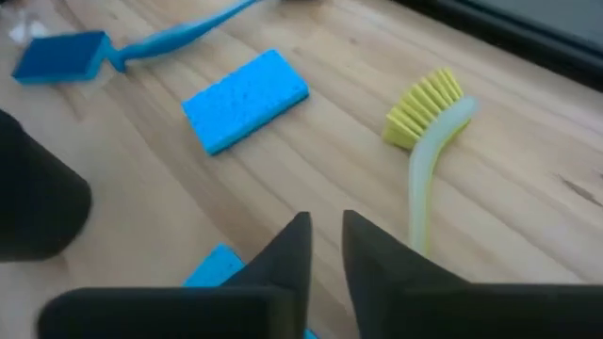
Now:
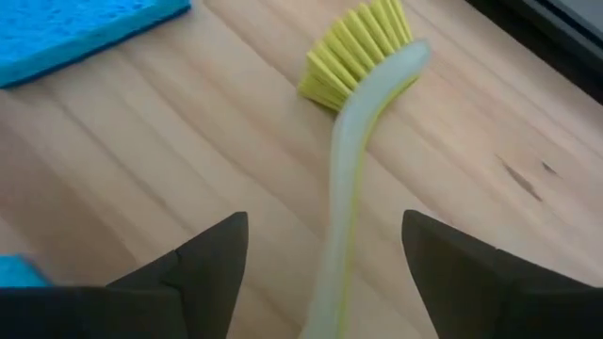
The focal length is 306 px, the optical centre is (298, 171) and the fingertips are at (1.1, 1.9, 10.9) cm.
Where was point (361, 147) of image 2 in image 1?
[430, 172]
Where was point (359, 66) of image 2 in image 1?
[423, 119]
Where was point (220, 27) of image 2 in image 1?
[328, 104]
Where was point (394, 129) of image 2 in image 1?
[456, 158]
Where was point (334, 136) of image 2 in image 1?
[410, 166]
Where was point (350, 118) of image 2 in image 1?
[420, 153]
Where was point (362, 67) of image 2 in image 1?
[425, 120]
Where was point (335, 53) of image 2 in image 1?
[406, 112]
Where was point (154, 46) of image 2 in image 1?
[289, 122]
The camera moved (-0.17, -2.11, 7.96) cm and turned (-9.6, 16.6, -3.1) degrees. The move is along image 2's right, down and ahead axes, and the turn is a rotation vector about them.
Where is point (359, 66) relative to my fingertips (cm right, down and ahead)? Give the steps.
In image 1: (423, 119)
Lens distortion: small
With the camera's turn undone = (423, 119) rotated by (9.6, -16.6, 3.1) degrees = (335, 74)
Disparity in x = 335 - 359 = -24 px
Pixels from centre = 335 - 298 = 37 px
Depth = (focal length * move right - pixels from centre * move ahead) / disparity = (306 * (-0.17) - 37 * 7.96) / (-24) = (-52.02 - 294.52) / (-24) = -346.54 / (-24) = 14.4 cm
Right of the camera = (x - centre x) * depth / focal length = (359 - 298) * 14.4 / 306 = 2.9 cm
Down from the camera = (y - centre y) * depth / focal length = (66 - 171) * 14.4 / 306 = -4.9 cm
Offset = (right, down, depth) - fingertips = (2.9, -4.9, 14.4) - (1.1, 1.9, 10.9) = (1.8, -6.8, 3.5) cm
If I closed now, would that point be between the fingertips? no
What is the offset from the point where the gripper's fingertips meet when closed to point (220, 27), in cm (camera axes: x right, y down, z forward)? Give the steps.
In image 1: (328, 104)
Lens distortion: small
With the camera's turn undone = (328, 104) rotated by (9.6, -16.6, 3.1) degrees = (243, 46)
Disparity in x = 243 - 220 = 23 px
Pixels from centre = 243 - 298 = -55 px
Depth = (focal length * move right - pixels from centre * move ahead) / disparity = (306 * (-0.17) - (-55) * 7.96) / 23 = (-52.02 - (-437.8)) / 23 = 385.78 / 23 = 16.8 cm
Right of the camera ≈ -4.4 cm
Down from the camera ≈ -8.0 cm
Offset = (right, down, depth) - fingertips = (-4.4, -8.0, 16.8) - (1.1, 1.9, 10.9) = (-5.5, -9.9, 5.9) cm
If I closed now, would that point be between the fingertips? no
